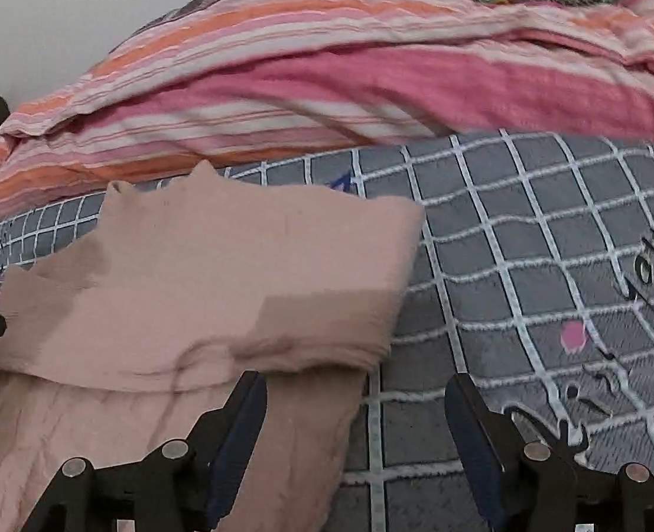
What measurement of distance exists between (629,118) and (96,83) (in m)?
0.587

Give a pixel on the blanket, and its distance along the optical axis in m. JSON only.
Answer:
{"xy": [555, 251], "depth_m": 0.201}

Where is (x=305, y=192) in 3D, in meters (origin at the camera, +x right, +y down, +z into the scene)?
(-0.018, -0.059, 0.293)

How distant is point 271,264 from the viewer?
245 mm

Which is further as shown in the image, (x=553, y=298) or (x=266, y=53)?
(x=266, y=53)

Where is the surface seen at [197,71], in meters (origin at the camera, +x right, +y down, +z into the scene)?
(-0.134, -0.198, 0.318)

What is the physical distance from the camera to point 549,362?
148 millimetres

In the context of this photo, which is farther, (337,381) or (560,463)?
(337,381)

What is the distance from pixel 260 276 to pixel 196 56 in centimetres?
25.2

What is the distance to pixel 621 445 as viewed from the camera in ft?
0.325

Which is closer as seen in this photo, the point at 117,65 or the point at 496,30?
the point at 496,30

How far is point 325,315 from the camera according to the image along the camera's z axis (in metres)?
0.195

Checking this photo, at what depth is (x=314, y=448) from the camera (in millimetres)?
132

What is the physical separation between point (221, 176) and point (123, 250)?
11.8 cm

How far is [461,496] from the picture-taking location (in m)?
0.105

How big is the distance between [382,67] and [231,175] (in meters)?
0.168

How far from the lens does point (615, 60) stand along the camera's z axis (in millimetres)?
215

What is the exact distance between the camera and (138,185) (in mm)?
366

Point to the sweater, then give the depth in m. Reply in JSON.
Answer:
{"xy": [208, 286], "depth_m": 0.240}
